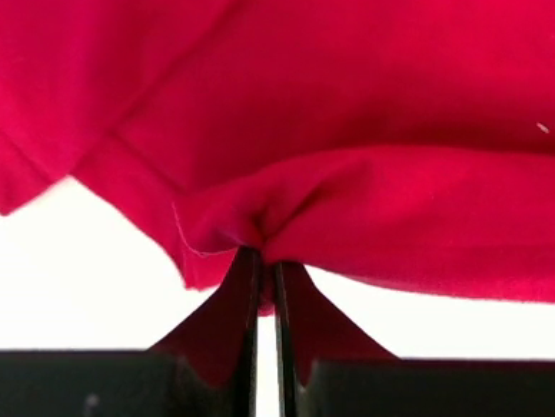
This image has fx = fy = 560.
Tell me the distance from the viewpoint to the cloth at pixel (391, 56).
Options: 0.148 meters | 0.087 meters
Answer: 0.148 meters
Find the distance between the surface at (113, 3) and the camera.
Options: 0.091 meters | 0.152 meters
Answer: 0.152 meters
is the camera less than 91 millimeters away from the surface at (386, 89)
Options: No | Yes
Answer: No
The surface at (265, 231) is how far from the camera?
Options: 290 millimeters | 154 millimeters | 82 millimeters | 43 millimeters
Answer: 154 millimeters
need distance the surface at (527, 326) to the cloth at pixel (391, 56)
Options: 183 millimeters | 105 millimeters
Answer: 105 millimeters
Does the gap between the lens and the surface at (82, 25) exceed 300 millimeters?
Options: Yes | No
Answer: No
